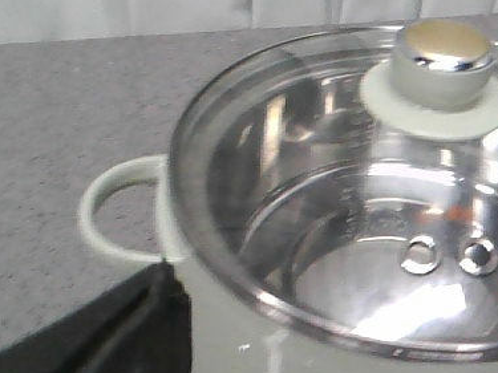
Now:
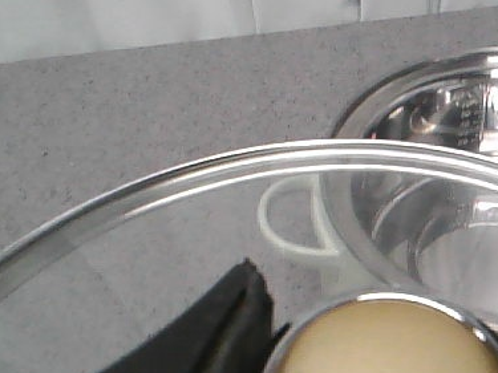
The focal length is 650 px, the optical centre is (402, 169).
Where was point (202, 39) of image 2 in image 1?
[65, 39]
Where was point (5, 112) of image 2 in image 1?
out of view
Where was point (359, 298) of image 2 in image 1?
moved
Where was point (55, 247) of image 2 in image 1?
out of view
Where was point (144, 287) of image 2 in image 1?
out of view
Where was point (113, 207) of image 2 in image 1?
out of view
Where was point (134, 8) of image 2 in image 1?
out of view
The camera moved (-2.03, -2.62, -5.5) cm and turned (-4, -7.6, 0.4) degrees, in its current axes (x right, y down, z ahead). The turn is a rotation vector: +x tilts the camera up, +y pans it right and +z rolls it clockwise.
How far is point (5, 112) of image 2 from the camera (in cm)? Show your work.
Match in image 1: out of view, so can't triangulate
Depth ≈ 60.6 cm
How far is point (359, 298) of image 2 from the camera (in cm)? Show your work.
Match in image 1: it moved, so can't triangulate
Depth ≈ 10.8 cm
